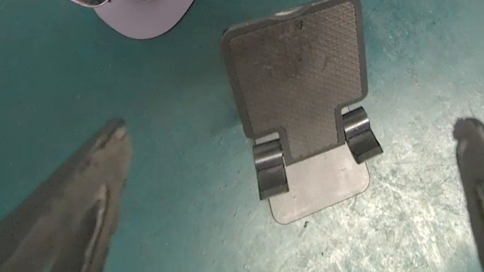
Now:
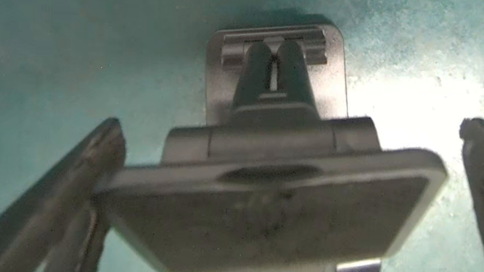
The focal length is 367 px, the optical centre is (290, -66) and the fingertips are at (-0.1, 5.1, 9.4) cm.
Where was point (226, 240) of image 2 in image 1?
[278, 77]
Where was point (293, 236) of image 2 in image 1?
[309, 69]
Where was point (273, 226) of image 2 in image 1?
[298, 57]
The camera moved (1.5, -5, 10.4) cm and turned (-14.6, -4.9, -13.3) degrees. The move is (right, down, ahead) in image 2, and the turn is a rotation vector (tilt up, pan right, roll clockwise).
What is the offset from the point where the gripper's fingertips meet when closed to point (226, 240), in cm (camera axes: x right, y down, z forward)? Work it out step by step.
Same point in image 1: (278, 77)
Lens distortion: small
Corrected for the turn = (278, 77) rotated by (14.6, 4.9, 13.3) degrees = (289, -25)
Parallax in y = -25 - 240 = -265 px
Pixels from centre = -25 - (-66) = 41 px
Depth = (focal length * move down - pixels from centre * move ahead) / parallax = (367 * (-5) - 41 * 10.4) / (-265) = (-1835 - 426.4) / (-265) = -2261.4 / (-265) = 8.5 cm
Right of the camera: about -1.5 cm
Down from the camera: about 6.6 cm
From the fingertips = (right, down, depth) - fingertips = (-1.5, 6.6, 8.5) - (-0.1, 5.1, 9.4) = (-1.4, 1.5, -0.9) cm
If I closed now, would that point be between the fingertips? maybe
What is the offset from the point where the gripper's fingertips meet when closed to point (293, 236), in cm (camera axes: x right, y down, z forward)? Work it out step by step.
Same point in image 1: (309, 69)
Lens distortion: small
Corrected for the turn = (309, 69) rotated by (14.6, 4.9, 13.3) degrees = (319, -25)
Parallax in y = -25 - 236 = -261 px
Pixels from centre = -25 - (-66) = 41 px
Depth = (focal length * move down - pixels from centre * move ahead) / parallax = (367 * (-5) - 41 * 10.4) / (-261) = (-1835 - 426.4) / (-261) = -2261.4 / (-261) = 8.7 cm
Right of the camera: about 0.1 cm
Down from the camera: about 6.7 cm
From the fingertips = (right, down, depth) - fingertips = (0.1, 6.7, 8.7) - (-0.1, 5.1, 9.4) = (0.2, 1.6, -0.7) cm
If I closed now, would that point be between the fingertips? maybe
